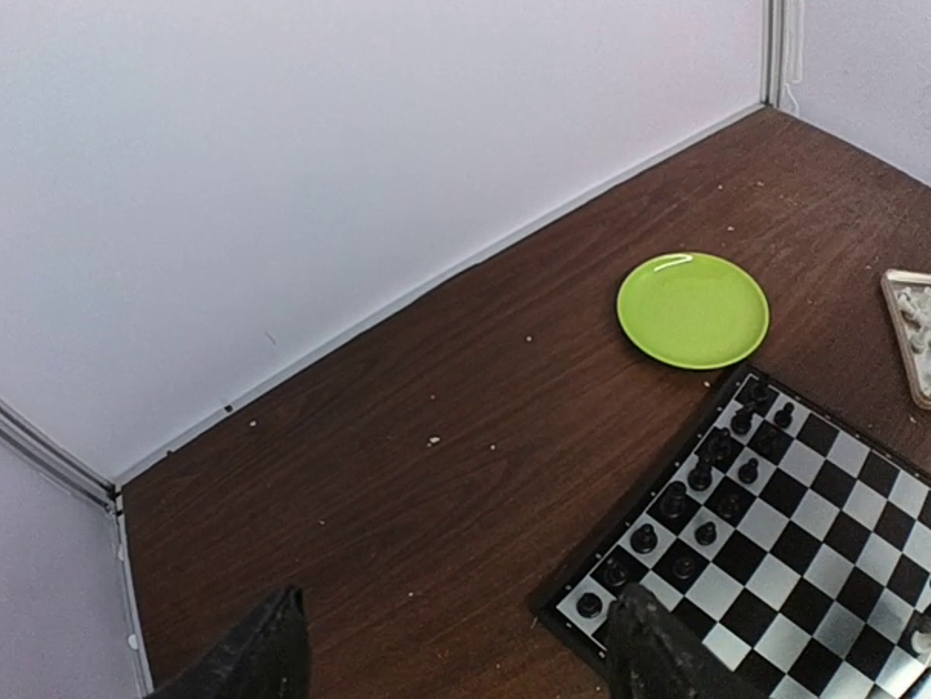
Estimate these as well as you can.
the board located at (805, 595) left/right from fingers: right: 244 mm
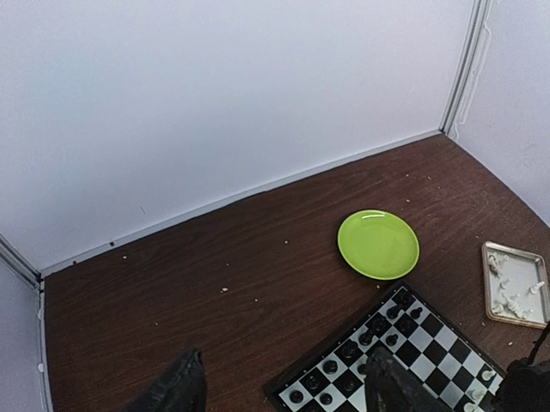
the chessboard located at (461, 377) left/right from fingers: right: 259 mm
